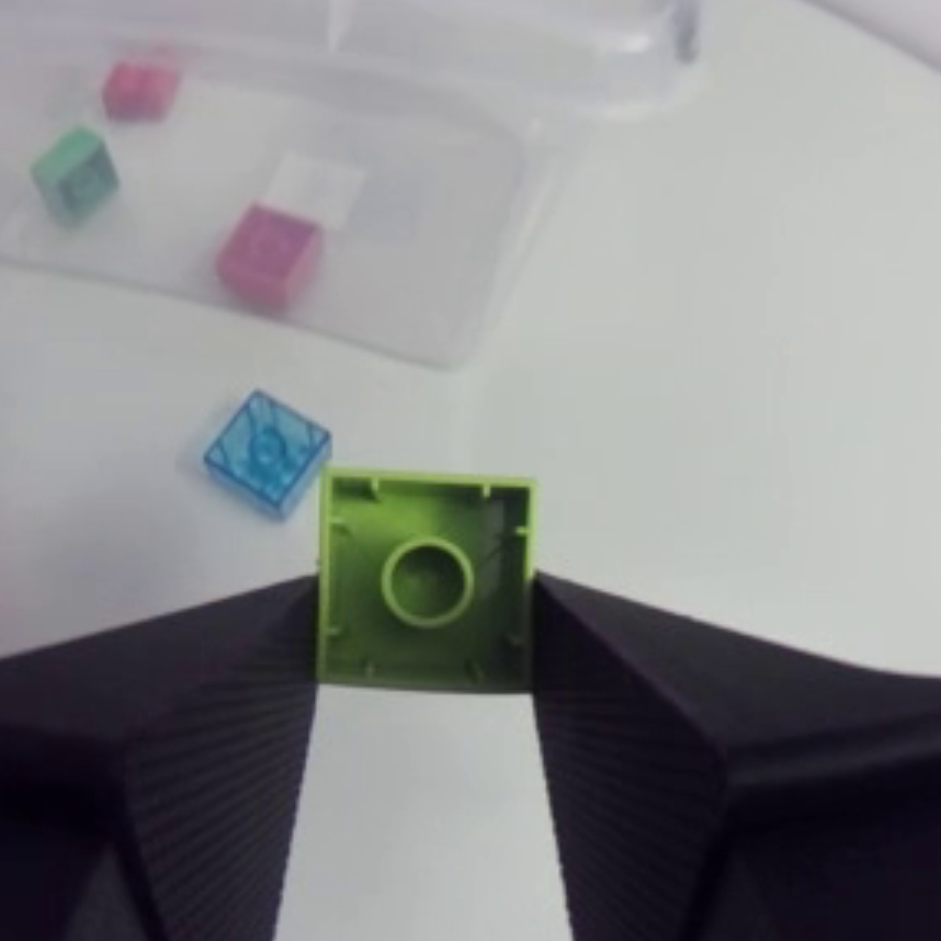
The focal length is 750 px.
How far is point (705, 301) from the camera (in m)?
0.315
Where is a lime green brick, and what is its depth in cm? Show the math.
Pixel: (422, 534)
Edges: (421, 690), (427, 473)
Span in the image = √((427 - 421)² + (690 - 473)²) = 217 px
Actual span ≈ 3.0 cm
Distance from the camera = focal length · actual span / span in the image = 750 · 3.0 / 217 = 10.4 cm
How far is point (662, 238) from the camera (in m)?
0.328
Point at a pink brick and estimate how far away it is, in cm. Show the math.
Pixel: (271, 251)
Edges: (230, 238), (310, 277)
Span in the image = √((310 - 230)² + (277 - 238)²) = 89 px
Actual span ≈ 3.0 cm
Distance from the camera = focal length · actual span / span in the image = 750 · 3.0 / 89 = 25.3 cm
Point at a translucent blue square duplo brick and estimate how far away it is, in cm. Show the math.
Pixel: (271, 452)
Edges: (240, 492), (296, 414)
Span in the image = √((296 - 240)² + (492 - 414)²) = 96 px
Actual span ≈ 3.3 cm
Distance from the camera = focal length · actual span / span in the image = 750 · 3.3 / 96 = 25.8 cm
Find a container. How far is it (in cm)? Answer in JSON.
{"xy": [409, 4], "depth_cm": 12.4}
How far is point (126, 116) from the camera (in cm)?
18.3
